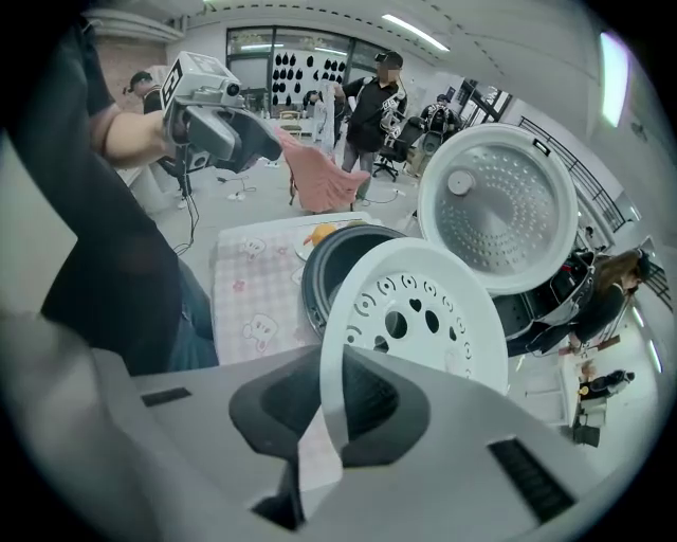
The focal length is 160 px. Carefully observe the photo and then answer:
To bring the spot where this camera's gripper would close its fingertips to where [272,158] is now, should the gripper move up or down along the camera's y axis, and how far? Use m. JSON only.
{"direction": "up", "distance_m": 0.188}

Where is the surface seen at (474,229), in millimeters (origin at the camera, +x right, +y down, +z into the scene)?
(237, -69, 223)

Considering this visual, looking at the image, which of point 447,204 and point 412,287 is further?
point 447,204

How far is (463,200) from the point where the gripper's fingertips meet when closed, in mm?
309

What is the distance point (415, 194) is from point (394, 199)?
60.6 centimetres

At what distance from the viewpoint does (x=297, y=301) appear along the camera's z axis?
0.419 meters

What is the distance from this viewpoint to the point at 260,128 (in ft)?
0.452

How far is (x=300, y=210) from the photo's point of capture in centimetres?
176.0

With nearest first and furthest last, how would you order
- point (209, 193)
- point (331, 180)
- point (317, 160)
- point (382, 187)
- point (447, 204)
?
point (447, 204) → point (317, 160) → point (331, 180) → point (209, 193) → point (382, 187)

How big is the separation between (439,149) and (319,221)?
438 millimetres

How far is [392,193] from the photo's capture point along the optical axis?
7.592 feet

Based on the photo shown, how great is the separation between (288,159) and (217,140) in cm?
117.5

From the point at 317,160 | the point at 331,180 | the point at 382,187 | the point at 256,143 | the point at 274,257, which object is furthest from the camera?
the point at 382,187

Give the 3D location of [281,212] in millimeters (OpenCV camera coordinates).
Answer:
(-633, -641, 1703)

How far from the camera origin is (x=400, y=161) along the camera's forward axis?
2.398m

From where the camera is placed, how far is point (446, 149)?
0.207m

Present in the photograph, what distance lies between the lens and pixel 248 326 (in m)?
0.362

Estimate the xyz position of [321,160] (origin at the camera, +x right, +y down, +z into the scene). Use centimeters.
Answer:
(-11.2, -72.7, 94.9)

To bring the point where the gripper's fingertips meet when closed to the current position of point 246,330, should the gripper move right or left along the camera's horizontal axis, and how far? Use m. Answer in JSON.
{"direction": "left", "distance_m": 0.222}

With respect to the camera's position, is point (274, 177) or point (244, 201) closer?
point (244, 201)

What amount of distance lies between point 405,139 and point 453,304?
3.055 m

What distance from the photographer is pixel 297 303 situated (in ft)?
1.367

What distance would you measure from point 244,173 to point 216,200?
2.319 feet

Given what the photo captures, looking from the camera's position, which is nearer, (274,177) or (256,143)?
(256,143)

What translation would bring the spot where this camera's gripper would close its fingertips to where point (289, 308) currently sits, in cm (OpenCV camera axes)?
(-12.1, 5.2, 29.9)

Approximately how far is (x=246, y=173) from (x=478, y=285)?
2844 mm

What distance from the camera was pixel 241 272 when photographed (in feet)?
1.409
